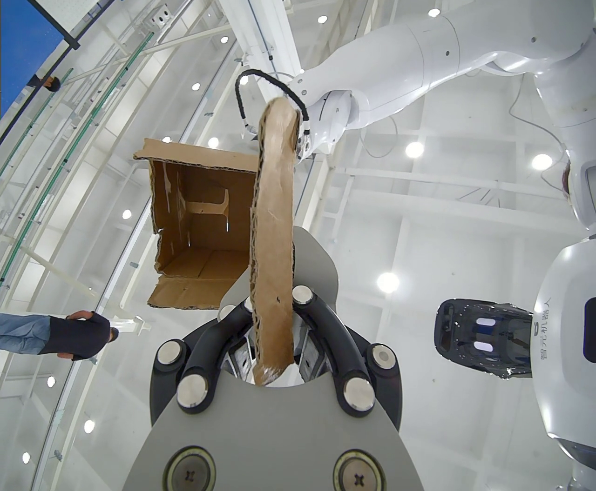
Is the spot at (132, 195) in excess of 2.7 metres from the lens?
yes
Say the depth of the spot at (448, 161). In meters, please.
3.46 metres
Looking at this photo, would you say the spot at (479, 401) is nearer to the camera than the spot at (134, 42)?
yes
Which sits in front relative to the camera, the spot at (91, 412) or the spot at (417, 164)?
the spot at (417, 164)
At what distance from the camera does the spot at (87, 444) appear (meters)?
4.08 metres
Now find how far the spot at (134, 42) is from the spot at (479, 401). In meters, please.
9.14 metres
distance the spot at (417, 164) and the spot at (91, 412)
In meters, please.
7.71 metres
